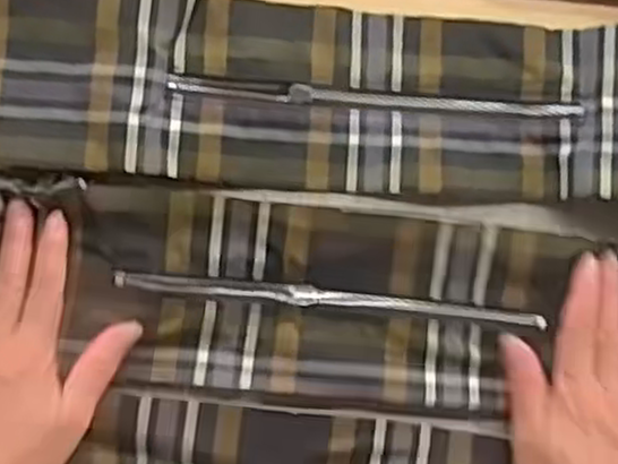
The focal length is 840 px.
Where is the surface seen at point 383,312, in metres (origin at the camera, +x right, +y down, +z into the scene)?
(0.046, 0.049, 0.519)

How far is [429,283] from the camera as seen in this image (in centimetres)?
52.2

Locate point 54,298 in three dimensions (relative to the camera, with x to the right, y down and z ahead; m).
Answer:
(-0.148, 0.038, 0.503)

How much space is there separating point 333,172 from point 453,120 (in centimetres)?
8.4

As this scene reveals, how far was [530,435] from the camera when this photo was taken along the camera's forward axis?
1.637ft

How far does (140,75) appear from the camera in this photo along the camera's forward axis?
500 mm

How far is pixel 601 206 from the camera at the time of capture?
0.533 meters

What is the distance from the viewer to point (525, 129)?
20.99 inches

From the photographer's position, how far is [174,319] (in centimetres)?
51.0

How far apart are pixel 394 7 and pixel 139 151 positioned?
0.606ft

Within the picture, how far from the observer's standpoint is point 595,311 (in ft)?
1.685

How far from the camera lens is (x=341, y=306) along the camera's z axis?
0.519 metres

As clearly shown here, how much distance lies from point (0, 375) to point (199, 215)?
0.460 feet

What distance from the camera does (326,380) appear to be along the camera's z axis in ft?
1.692

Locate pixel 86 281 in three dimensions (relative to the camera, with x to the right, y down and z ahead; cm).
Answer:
(-13.1, 2.9, 50.9)

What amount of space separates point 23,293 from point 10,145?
87mm

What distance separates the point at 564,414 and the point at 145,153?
0.948 feet

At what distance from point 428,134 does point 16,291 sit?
26.5cm
